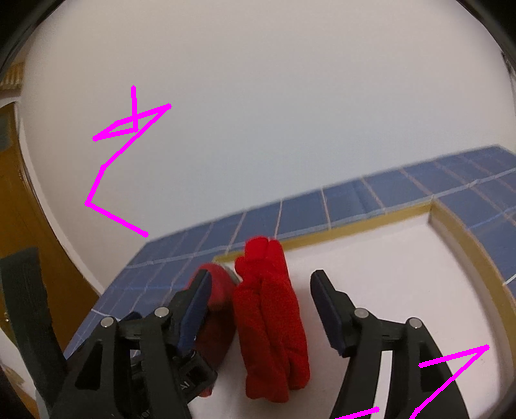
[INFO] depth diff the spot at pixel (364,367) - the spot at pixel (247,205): -41 centimeters
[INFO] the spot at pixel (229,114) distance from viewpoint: 34 centimeters
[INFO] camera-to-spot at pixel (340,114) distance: 32 centimeters
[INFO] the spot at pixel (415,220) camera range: 18 centimeters
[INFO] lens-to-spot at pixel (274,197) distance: 44 centimeters
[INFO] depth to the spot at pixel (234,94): 32 centimeters
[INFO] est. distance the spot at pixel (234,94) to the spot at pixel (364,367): 40 centimeters
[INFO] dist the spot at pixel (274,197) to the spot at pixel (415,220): 30 centimeters
